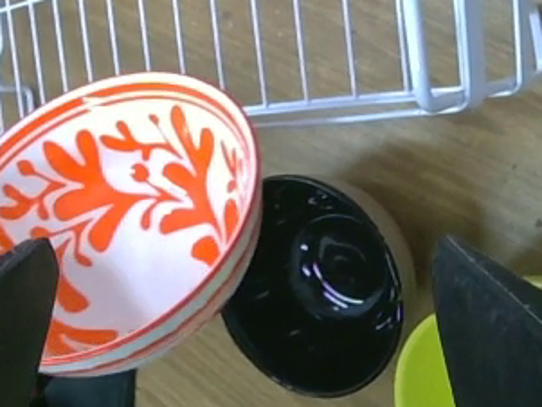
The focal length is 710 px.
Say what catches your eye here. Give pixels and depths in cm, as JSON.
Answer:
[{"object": "black-inside bowl", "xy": [319, 283], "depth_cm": 39.3}]

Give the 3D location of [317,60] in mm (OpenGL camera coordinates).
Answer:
(26, 79, -387)

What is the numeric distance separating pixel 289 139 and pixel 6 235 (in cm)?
19.1

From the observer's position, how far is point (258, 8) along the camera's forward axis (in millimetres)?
403

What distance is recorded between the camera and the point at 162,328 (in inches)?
7.84

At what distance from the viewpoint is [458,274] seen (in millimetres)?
127

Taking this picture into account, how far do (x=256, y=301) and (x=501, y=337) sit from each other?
0.958 ft

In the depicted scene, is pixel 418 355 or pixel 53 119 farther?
pixel 418 355

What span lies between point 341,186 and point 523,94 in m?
0.094

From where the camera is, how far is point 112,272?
26.6cm

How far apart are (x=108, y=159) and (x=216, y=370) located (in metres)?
0.246

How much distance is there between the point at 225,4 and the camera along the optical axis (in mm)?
416

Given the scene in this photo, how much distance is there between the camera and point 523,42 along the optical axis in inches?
11.67

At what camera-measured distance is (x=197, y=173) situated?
267 millimetres

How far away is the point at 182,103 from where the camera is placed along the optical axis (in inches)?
10.08

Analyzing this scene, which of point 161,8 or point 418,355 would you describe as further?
point 161,8

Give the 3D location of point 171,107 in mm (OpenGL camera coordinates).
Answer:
(-37, 36, -260)

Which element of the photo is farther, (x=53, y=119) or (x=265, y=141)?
(x=265, y=141)
